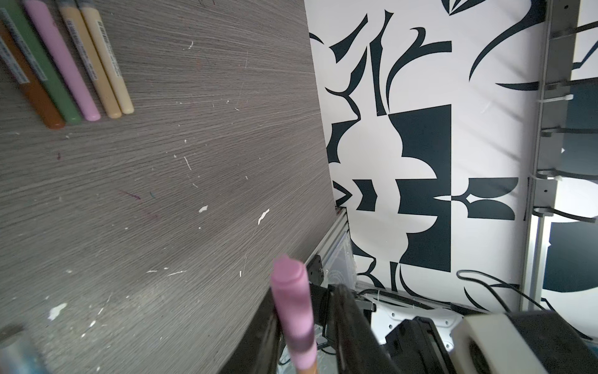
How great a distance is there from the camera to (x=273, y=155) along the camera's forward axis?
38.9cm

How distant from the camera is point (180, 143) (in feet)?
0.807

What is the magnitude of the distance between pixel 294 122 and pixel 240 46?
16.7 cm

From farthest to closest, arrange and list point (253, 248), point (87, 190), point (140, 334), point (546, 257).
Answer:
1. point (546, 257)
2. point (253, 248)
3. point (140, 334)
4. point (87, 190)

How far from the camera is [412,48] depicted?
474mm

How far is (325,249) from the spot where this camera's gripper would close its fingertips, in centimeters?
48.3

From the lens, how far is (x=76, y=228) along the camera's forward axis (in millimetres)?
174

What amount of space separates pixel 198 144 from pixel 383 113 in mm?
453

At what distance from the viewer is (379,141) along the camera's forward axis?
569mm

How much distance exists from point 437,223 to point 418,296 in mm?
253

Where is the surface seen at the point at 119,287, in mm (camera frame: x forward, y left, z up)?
(197, 177, -96)

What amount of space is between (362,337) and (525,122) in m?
0.576

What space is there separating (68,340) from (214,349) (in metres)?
0.160

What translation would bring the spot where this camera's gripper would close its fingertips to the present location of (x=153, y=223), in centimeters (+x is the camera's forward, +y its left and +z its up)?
(12.7, 16.2, 0.7)

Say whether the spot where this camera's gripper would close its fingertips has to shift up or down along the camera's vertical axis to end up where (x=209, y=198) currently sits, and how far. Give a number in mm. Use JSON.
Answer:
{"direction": "up", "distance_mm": 26}

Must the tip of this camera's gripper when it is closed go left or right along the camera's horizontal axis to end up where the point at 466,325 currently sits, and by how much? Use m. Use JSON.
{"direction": "right", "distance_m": 0.088}

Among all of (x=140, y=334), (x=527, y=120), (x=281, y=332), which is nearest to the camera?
(x=281, y=332)

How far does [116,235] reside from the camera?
19.5cm

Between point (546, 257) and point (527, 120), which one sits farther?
point (546, 257)

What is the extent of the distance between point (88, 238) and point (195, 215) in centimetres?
9.4

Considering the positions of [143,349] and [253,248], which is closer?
[143,349]

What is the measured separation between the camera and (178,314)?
0.241m

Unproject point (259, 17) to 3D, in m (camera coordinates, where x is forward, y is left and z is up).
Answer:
(0.365, 0.082, 0.264)

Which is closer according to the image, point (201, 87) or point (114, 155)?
point (114, 155)

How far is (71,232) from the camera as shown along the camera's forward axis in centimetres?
17.1

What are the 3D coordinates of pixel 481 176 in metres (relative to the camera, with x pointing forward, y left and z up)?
(0.484, -0.404, 0.004)

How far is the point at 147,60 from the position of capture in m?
0.218
